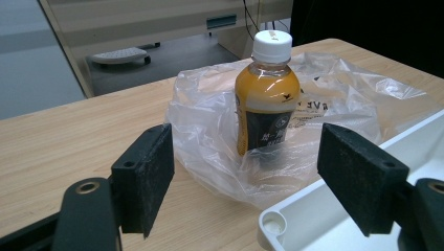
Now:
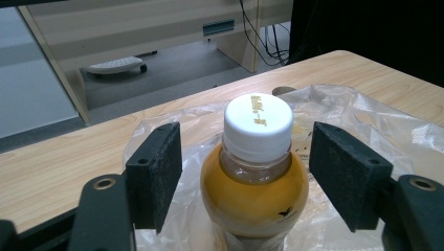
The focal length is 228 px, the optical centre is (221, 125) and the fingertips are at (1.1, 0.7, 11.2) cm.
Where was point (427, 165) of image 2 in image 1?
[387, 108]
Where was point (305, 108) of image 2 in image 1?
[300, 69]
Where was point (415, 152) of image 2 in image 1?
[379, 99]
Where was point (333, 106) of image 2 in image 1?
[321, 68]
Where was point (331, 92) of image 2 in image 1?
[320, 58]
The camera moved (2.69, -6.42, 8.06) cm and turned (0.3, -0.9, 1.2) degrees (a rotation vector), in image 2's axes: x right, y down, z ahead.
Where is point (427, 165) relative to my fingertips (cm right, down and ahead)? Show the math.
In image 1: (387, 108)
Lens distortion: small
Without the rotation = (387, 108) rotated by (-0.3, 0.9, -1.2) degrees = (392, 105)
Parallax in y = 105 - 165 = -60 px
Pixels from centre = 105 - 125 = -20 px
Depth = (focal length * move down - pixels from centre * move ahead) / parallax = (228 * (-6.42) - (-20) * 8.06) / (-60) = (-1463.76 - (-161.2)) / (-60) = -1302.56 / (-60) = 21.7 cm
Right of the camera ~ 19.9 cm
Down from the camera ~ 3.9 cm
From the fingertips = (right, down, depth) - fingertips = (19.9, 3.9, 21.7) - (1.1, 0.7, 11.2) = (18.8, 3.2, 10.5) cm
Between the fingers? no
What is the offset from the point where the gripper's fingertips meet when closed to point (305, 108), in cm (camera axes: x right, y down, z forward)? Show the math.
In image 1: (300, 69)
Lens distortion: small
Without the rotation = (300, 69) rotated by (-0.3, 0.9, -1.2) degrees = (303, 68)
Parallax in y = 68 - 108 = -40 px
Pixels from centre = 68 - 125 = -57 px
Depth = (focal length * move down - pixels from centre * move ahead) / parallax = (228 * (-6.42) - (-57) * 8.06) / (-40) = (-1463.76 - (-459.42)) / (-40) = -1004.34 / (-40) = 25.1 cm
Right of the camera = (x - centre x) * depth / focal length = (305 - 221) * 25.1 / 228 = 9.2 cm
Down from the camera = (y - centre y) * depth / focal length = (108 - 125) * 25.1 / 228 = -1.9 cm
From the fingertips = (right, down, depth) - fingertips = (9.2, -1.9, 25.1) - (1.1, 0.7, 11.2) = (8.1, -2.6, 13.9) cm
Between the fingers? no
